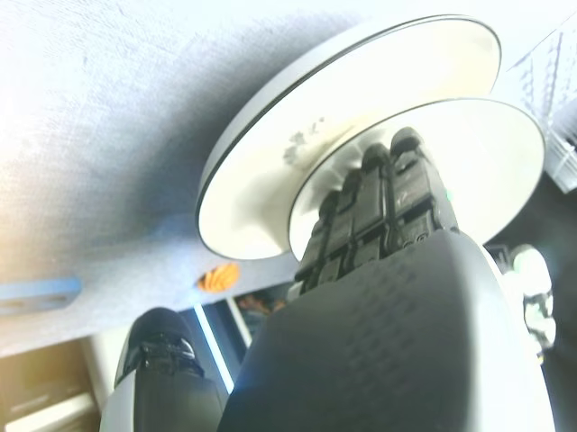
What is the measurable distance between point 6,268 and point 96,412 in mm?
597

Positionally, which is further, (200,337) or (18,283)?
(200,337)

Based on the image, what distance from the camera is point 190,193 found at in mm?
167

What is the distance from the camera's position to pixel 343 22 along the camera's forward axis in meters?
0.122

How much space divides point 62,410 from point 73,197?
643mm

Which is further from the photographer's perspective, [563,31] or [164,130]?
[563,31]

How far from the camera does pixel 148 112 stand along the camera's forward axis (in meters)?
0.111

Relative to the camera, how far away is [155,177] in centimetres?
14.2

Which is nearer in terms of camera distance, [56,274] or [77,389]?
[56,274]

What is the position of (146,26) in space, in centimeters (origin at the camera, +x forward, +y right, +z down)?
(8.8, -4.8, -6.1)

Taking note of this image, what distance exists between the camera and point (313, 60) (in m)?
0.095

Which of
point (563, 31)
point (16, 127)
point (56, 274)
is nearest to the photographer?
point (16, 127)

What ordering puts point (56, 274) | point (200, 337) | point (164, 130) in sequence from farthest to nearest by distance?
point (200, 337) → point (56, 274) → point (164, 130)

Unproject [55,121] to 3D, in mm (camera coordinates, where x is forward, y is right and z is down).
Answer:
(96, -83, -36)

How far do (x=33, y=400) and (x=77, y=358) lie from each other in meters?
0.092

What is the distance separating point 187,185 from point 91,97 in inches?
2.59

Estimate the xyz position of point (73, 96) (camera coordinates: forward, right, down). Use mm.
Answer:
(93, -75, -43)

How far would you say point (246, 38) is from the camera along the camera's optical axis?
0.351ft

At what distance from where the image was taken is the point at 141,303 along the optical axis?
266 mm

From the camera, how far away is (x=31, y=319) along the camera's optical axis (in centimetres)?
19.0

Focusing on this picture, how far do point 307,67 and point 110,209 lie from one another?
116 millimetres

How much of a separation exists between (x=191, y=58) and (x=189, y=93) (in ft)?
0.046

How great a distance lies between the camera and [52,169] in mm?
110
